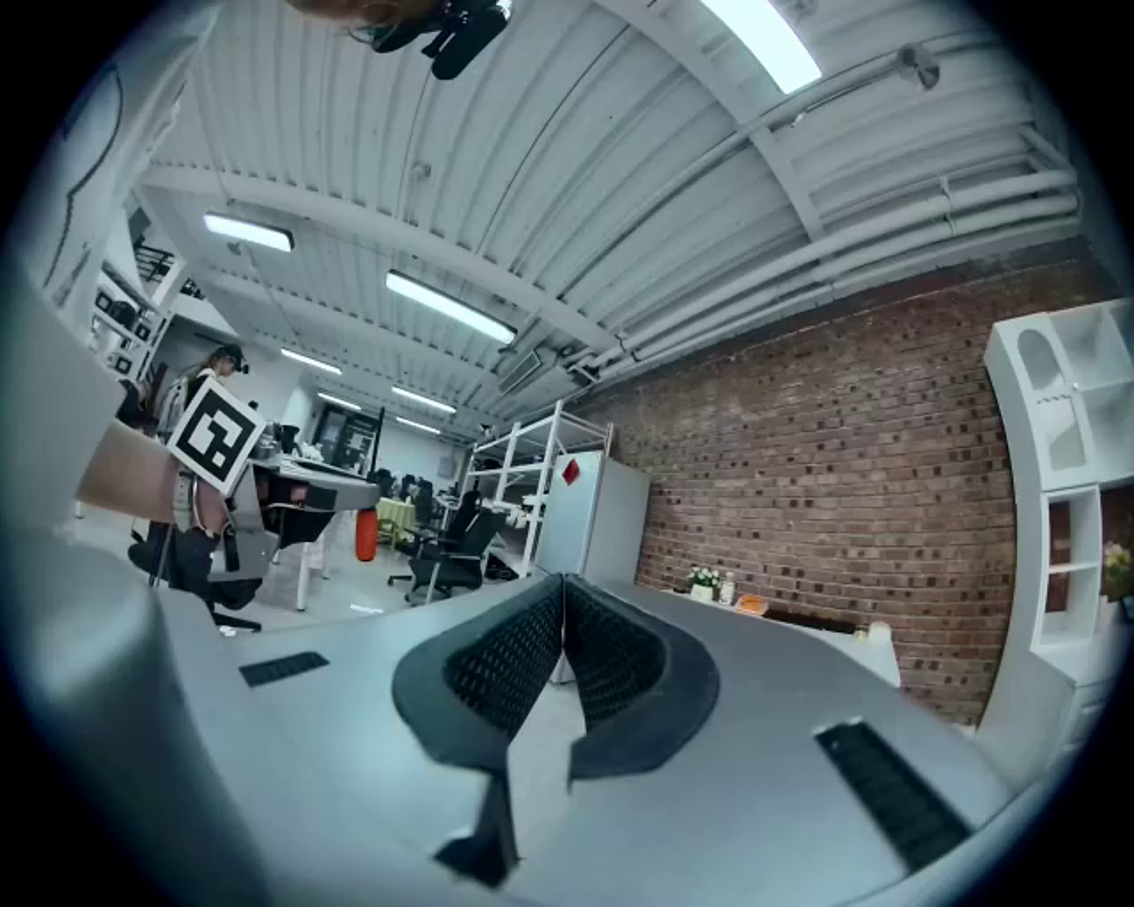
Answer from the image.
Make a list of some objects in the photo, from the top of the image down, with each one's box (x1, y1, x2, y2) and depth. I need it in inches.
- fluorescent ceiling light: [386, 271, 516, 344], 69.1 in
- white shelf unit: [462, 400, 613, 578], 140.2 in
- white refrigerator: [535, 452, 650, 684], 62.3 in
- black office chair: [388, 491, 482, 585], 95.1 in
- black office chair: [406, 510, 505, 606], 72.7 in
- potted flower plant: [687, 567, 719, 602], 52.3 in

